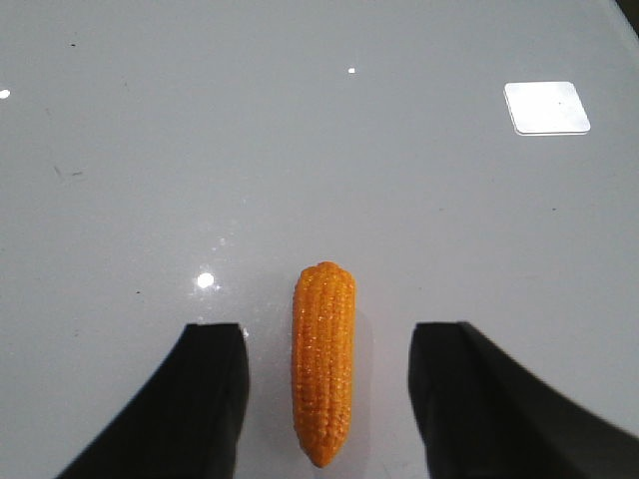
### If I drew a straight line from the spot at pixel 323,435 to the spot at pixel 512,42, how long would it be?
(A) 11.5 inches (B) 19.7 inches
B

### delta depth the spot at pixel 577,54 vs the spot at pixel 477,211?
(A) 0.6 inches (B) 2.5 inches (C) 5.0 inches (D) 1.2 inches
C

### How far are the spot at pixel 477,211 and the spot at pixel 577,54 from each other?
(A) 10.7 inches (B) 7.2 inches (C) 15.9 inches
A

